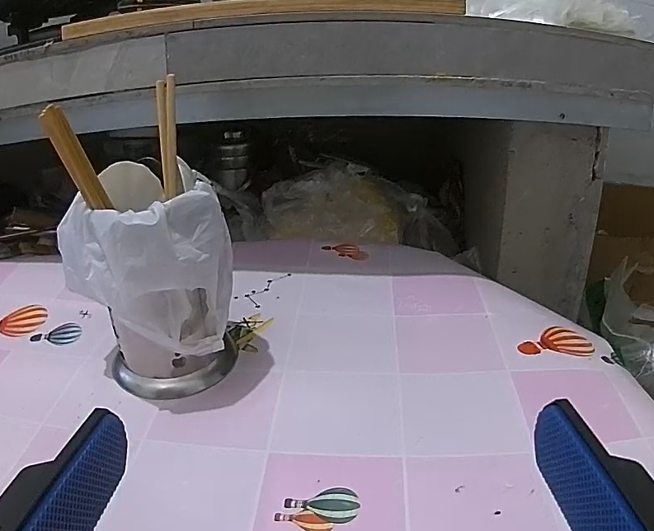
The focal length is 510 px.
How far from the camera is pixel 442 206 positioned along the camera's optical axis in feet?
2.78

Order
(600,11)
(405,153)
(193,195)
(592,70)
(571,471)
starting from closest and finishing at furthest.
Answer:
1. (571,471)
2. (193,195)
3. (592,70)
4. (600,11)
5. (405,153)

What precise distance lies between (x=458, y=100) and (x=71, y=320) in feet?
1.62

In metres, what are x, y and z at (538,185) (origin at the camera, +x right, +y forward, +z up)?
(0.256, 0.574, 0.098)

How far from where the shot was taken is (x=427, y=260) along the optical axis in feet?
2.09

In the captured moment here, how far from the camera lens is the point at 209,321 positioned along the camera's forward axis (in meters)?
0.40

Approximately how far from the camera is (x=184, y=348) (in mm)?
386

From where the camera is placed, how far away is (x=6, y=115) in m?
0.51

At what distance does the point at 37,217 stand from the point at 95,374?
1.686 feet

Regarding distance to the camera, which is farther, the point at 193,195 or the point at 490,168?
the point at 490,168

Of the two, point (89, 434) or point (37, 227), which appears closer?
point (89, 434)

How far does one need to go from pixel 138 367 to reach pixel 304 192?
354 millimetres

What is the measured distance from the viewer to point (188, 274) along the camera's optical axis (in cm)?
36.6

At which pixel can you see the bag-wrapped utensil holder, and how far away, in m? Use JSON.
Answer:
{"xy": [160, 288], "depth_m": 0.358}

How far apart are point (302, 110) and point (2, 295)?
44.3cm

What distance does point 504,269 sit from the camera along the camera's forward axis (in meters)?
0.62

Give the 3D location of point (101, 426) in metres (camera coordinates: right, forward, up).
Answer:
(-0.048, 0.097, -0.034)

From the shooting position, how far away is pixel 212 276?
1.266 ft
